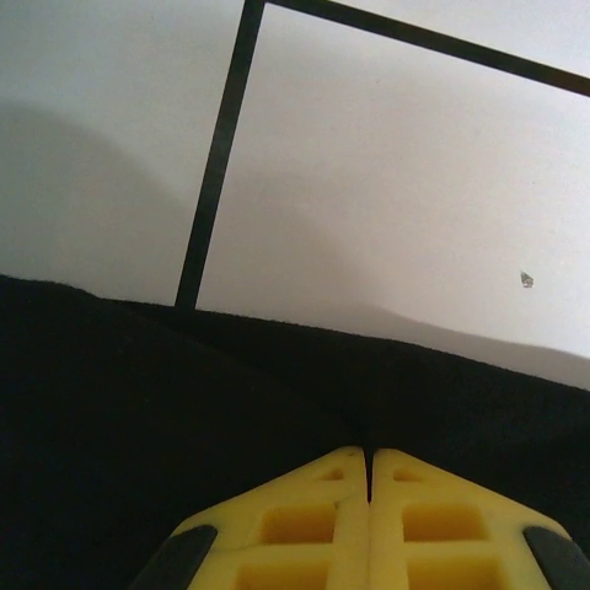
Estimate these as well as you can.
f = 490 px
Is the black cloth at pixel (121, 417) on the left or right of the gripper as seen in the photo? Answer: Left
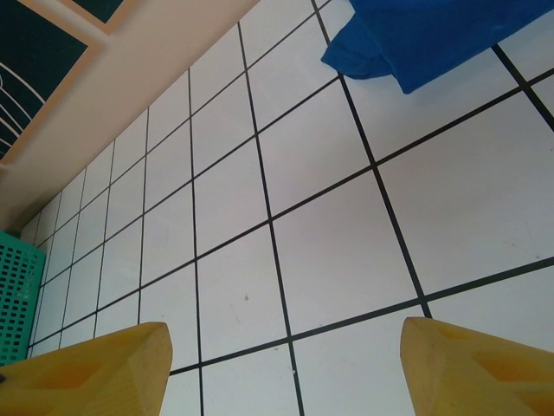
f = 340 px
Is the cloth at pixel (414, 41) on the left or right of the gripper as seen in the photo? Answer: Right
